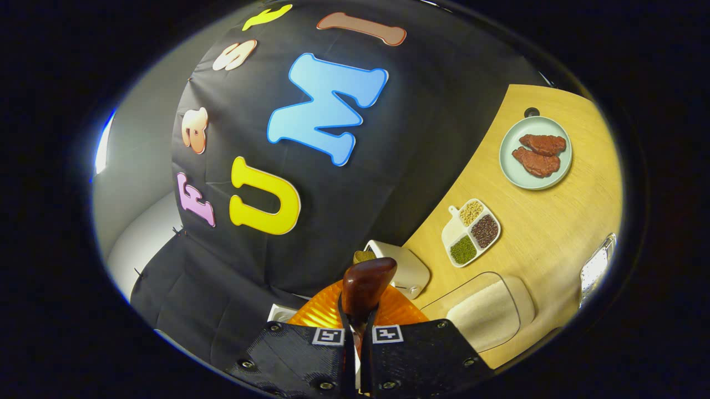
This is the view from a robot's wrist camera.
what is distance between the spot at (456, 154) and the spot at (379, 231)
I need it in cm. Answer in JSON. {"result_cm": 38.9}
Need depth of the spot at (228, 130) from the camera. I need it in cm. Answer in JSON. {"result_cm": 46.9}
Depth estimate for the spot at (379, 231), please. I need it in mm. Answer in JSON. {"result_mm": 619}
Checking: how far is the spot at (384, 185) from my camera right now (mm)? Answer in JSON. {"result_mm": 533}
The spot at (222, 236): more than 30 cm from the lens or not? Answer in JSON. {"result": true}
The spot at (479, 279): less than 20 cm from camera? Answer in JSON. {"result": false}
